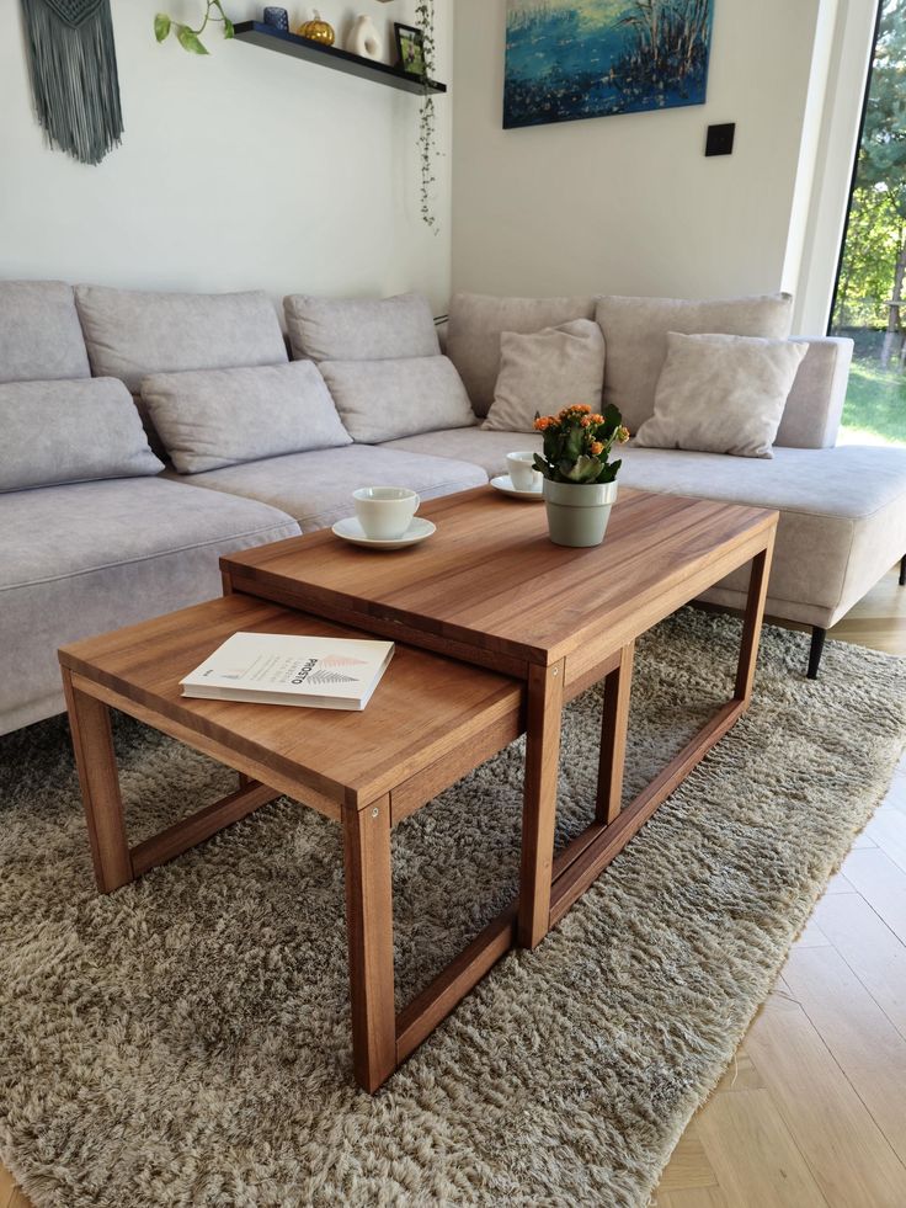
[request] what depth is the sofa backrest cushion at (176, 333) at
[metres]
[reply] 2.613 metres.
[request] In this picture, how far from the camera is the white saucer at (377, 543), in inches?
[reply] 70.3 inches.
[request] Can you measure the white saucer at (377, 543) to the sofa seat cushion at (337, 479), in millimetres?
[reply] 722 millimetres.
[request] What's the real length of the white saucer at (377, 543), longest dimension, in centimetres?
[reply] 16.5 centimetres.
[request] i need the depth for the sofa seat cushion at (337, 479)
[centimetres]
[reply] 247.4 centimetres.
